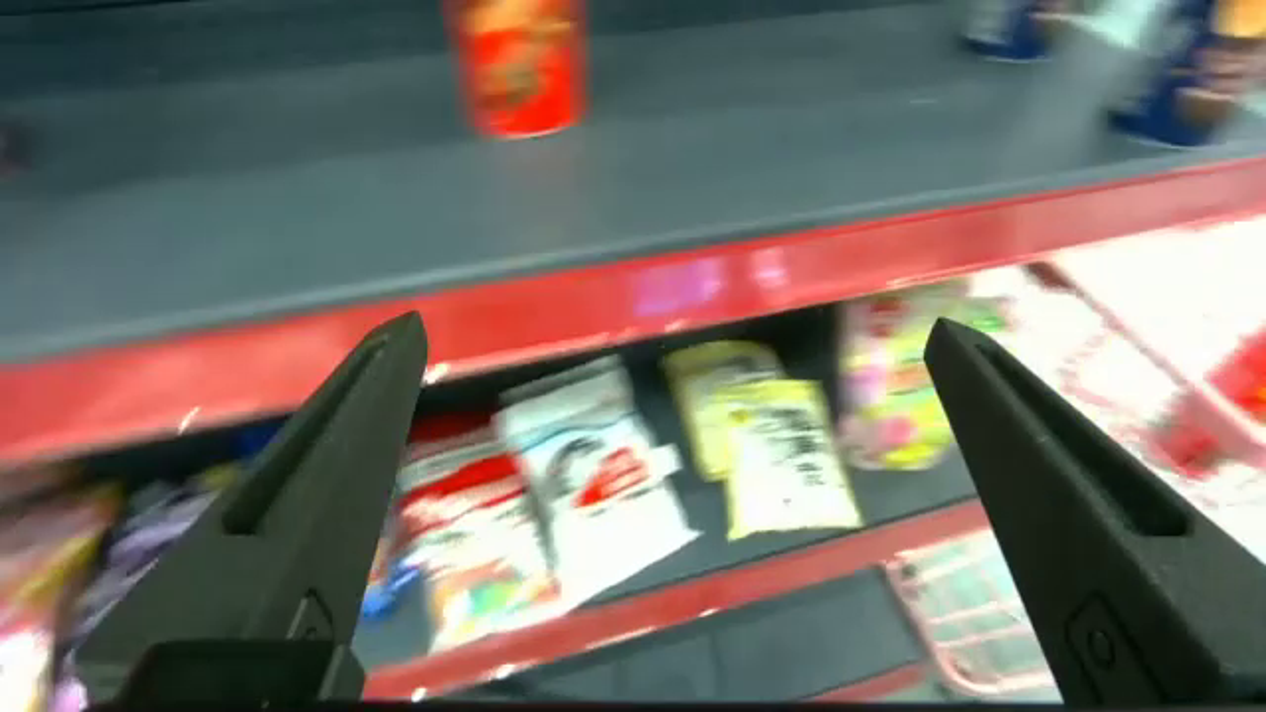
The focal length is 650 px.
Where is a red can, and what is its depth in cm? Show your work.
Pixel: (519, 64)
Endpoints: (461, 69), (582, 69)
Apparent size = 582 − 461 = 121 px
Physical size ≈ 7.7 cm
Distance from the camera = focal length × physical size ÷ apparent size = 650 × 7.7 ÷ 121 = 41.4 cm
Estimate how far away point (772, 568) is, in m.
0.684
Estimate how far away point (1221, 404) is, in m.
0.542
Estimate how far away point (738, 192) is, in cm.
37.6
